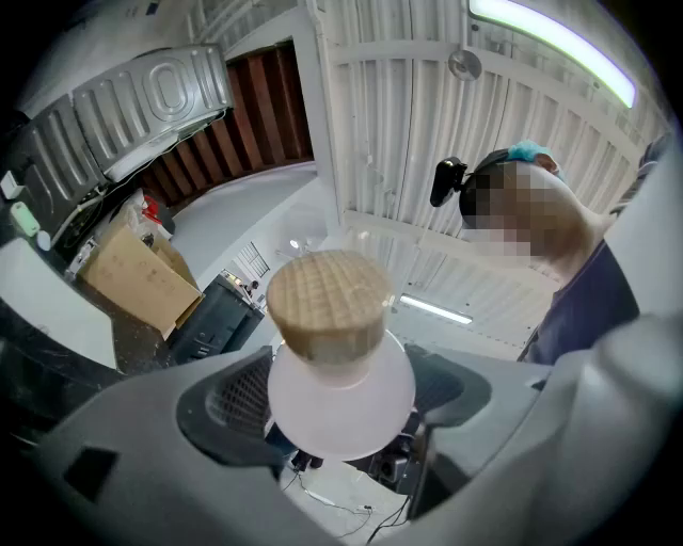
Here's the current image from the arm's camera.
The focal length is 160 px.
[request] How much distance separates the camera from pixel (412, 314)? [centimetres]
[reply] 321
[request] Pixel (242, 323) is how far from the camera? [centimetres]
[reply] 147
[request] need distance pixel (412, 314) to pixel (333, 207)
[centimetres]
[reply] 272
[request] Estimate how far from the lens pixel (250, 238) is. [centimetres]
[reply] 113
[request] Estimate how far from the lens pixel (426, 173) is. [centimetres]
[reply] 129
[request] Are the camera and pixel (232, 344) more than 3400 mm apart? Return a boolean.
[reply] False
